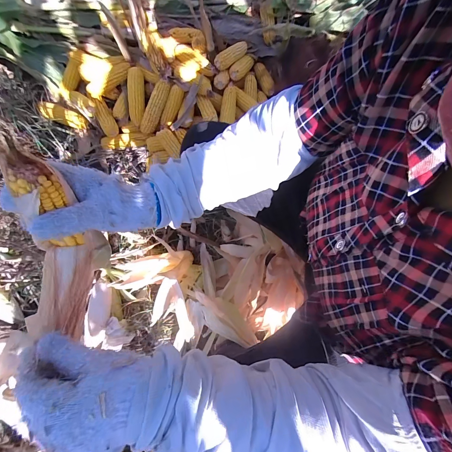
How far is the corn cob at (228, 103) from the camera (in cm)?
88.2
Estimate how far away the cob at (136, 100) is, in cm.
87.5
